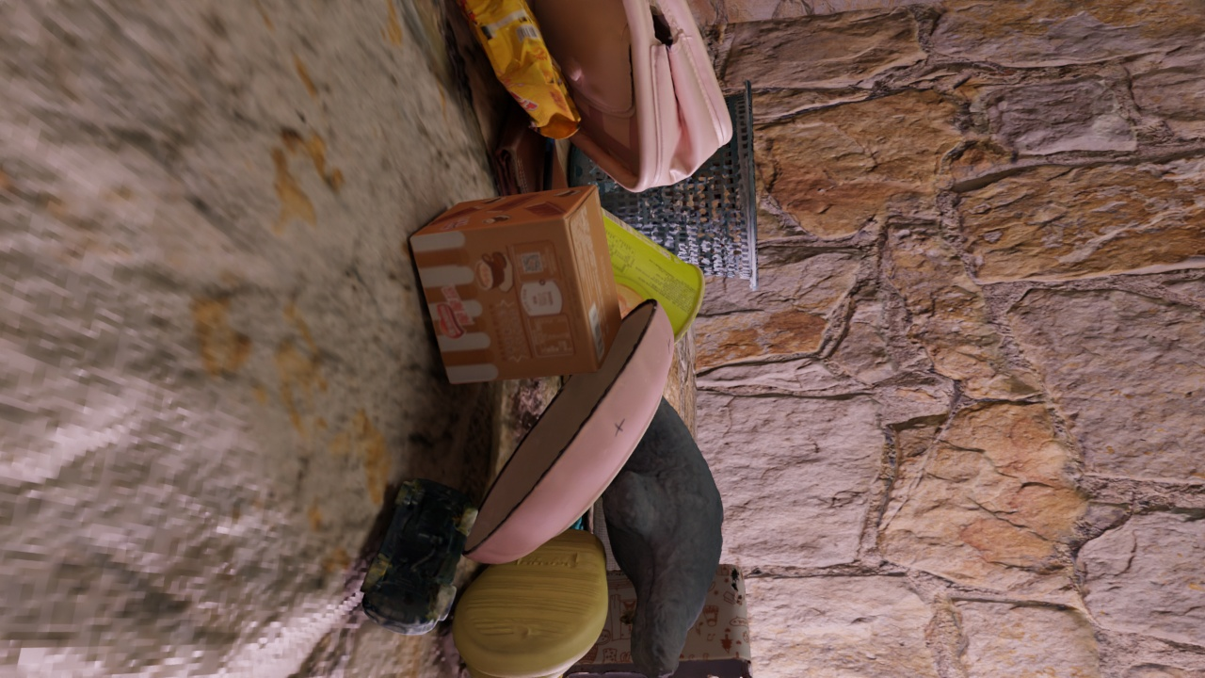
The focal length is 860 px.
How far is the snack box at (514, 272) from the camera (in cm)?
51.5
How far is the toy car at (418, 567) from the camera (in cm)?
42.6
